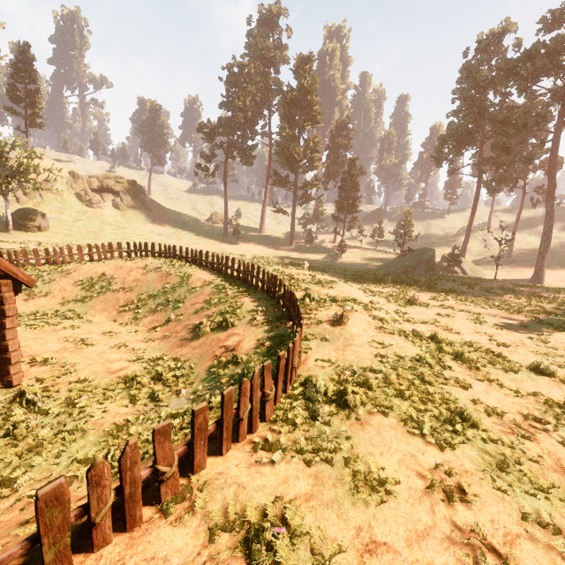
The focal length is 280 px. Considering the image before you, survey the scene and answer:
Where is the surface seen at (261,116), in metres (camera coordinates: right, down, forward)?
(-4.43, -35.51, 60.28)

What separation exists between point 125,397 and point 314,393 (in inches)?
238

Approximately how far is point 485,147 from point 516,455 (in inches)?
2902

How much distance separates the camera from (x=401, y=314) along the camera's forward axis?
15406mm

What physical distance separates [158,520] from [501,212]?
307ft

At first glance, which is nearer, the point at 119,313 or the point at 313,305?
the point at 313,305

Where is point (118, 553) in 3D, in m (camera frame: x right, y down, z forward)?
(-2.04, 3.38, 3.53)

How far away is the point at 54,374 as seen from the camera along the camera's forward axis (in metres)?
9.69

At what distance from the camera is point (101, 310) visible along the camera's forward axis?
54.0 ft

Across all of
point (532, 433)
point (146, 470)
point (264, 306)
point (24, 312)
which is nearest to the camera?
point (146, 470)

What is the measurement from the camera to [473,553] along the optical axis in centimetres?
381

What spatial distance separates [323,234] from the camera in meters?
73.5

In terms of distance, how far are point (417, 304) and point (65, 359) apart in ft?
60.9

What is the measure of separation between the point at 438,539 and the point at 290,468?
2272 millimetres

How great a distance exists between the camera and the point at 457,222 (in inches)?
2817

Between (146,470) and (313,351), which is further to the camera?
(313,351)

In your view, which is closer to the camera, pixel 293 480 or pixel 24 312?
pixel 293 480

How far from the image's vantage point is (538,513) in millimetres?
4512

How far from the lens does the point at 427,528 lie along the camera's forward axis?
4066mm

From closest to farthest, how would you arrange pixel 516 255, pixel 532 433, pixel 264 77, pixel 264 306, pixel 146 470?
pixel 146 470 → pixel 532 433 → pixel 264 306 → pixel 516 255 → pixel 264 77

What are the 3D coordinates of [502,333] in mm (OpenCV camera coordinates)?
(10727, 2472, 13758)

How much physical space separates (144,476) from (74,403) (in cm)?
589

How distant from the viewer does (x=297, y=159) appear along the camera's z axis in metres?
48.0
